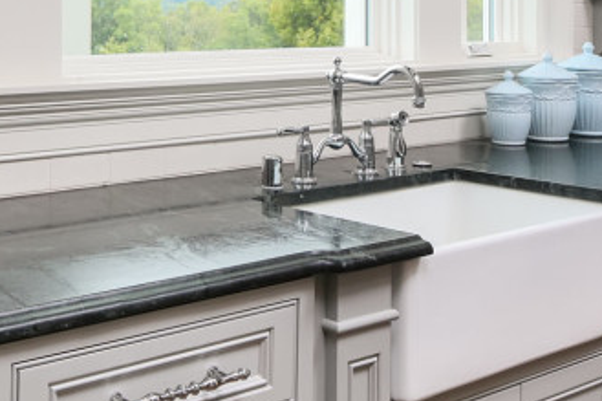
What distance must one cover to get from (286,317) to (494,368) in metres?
0.52

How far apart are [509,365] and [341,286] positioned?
1.57 ft

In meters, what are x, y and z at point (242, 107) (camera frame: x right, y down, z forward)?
(-0.14, -0.23, 2.69)

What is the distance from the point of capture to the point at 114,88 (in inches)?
93.6

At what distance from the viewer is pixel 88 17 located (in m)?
2.50

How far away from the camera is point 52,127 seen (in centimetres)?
230

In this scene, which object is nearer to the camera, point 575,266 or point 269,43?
point 575,266

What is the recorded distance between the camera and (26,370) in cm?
146

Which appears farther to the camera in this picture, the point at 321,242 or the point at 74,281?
the point at 321,242

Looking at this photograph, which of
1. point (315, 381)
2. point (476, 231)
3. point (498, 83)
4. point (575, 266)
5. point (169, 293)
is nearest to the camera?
point (169, 293)

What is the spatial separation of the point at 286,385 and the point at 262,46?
1.35 meters

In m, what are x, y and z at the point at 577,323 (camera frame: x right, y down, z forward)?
(0.55, 0.24, 2.33)

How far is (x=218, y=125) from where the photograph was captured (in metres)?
2.64

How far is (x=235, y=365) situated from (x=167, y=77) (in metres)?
0.98

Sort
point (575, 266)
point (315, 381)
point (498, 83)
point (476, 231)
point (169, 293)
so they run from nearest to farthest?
point (169, 293)
point (315, 381)
point (575, 266)
point (476, 231)
point (498, 83)

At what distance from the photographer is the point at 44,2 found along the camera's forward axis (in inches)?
88.3

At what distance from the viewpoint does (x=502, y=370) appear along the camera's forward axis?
7.08 ft

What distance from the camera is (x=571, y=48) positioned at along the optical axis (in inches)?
144

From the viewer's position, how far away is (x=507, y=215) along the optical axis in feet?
8.92

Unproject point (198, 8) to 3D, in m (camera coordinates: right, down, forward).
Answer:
(-0.26, -0.49, 2.77)

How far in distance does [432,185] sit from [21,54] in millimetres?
1064

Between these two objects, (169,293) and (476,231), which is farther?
(476,231)

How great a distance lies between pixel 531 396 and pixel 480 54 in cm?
144
